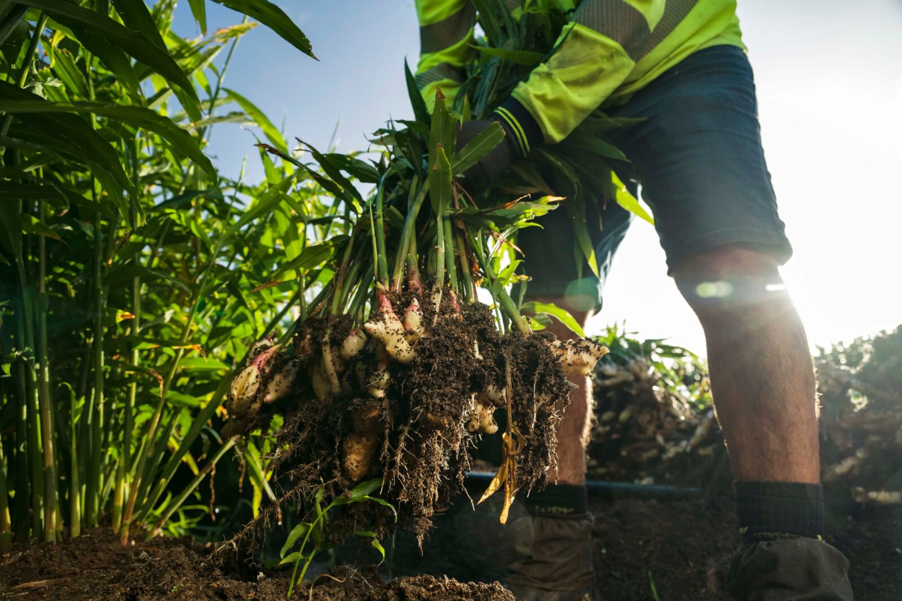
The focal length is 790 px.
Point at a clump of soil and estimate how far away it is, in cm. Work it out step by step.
Location: (408, 411)
Edge pixels: (273, 458), (592, 344)
Apparent size = sqrt((592 - 273)**2 + (458 - 344)**2) = 339 px
Physical size ~ 34.6 cm
Distance from the camera = focal length * physical size / apparent size = 790 * 34.6 / 339 = 80.6 cm
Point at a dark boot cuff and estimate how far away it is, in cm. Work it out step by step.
Location: (778, 509)
Edge pixels: (736, 509), (823, 510)
Apparent size = sqrt((823 - 736)**2 + (510 - 509)**2) = 87 px
Physical size ~ 10.6 cm
Distance from the camera = focal length * physical size / apparent size = 790 * 10.6 / 87 = 96.3 cm
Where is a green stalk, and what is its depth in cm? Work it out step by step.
Location: (135, 361)
Edge pixels: (116, 530), (135, 137)
Apparent size = sqrt((135 - 116)**2 + (530 - 137)**2) = 393 px
Physical size ~ 50.0 cm
Distance from the camera = focal length * physical size / apparent size = 790 * 50.0 / 393 = 100.5 cm
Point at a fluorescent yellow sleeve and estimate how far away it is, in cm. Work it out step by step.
Location: (573, 80)
Edge pixels: (536, 121), (613, 40)
Apparent size = sqrt((613 - 536)**2 + (121 - 40)**2) = 112 px
Physical size ~ 14.7 cm
Distance from the camera = focal length * physical size / apparent size = 790 * 14.7 / 112 = 103.7 cm
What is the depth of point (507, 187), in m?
1.122
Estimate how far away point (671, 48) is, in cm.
113.5
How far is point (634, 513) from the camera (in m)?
1.493
